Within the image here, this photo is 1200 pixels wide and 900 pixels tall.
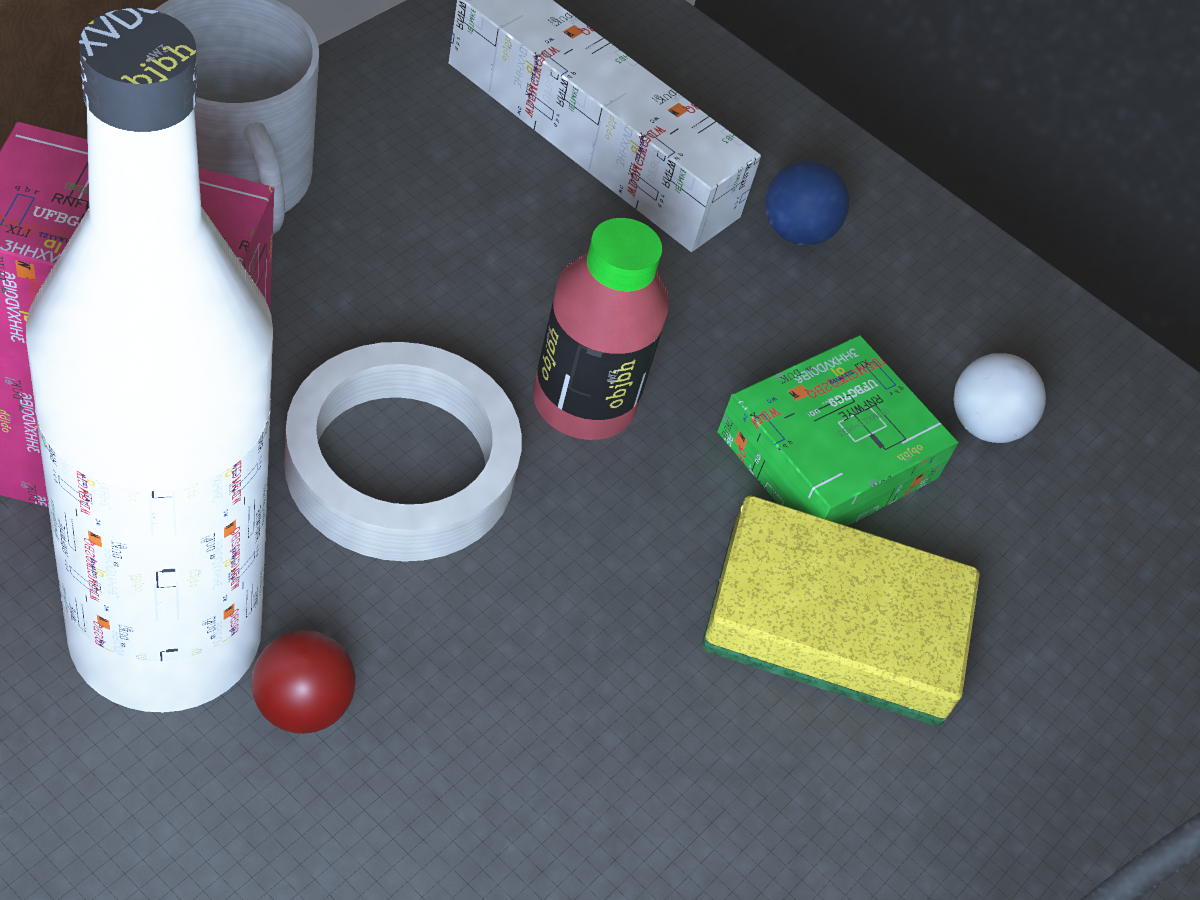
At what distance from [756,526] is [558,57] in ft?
0.92

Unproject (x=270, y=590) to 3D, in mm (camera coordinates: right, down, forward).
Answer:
(-136, 58, 709)

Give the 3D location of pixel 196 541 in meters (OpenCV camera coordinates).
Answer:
(-0.137, 0.031, 0.581)

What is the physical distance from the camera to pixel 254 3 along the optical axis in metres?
0.82

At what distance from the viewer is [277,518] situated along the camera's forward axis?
0.73 metres

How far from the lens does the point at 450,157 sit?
0.88m

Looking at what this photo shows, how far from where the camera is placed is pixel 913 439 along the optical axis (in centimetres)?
78.1

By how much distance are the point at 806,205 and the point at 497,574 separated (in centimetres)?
25.9

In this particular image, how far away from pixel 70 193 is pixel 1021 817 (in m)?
0.45

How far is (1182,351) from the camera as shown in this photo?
1116 millimetres

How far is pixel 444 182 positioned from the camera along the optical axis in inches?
34.21

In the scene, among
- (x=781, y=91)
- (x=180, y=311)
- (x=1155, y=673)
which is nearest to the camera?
(x=180, y=311)

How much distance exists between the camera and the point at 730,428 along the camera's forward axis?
79.1cm

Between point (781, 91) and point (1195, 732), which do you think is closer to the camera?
point (1195, 732)

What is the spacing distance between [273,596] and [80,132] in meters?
0.66

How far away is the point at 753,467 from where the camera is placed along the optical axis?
2.583 ft

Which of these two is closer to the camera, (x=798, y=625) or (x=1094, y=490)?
(x=798, y=625)
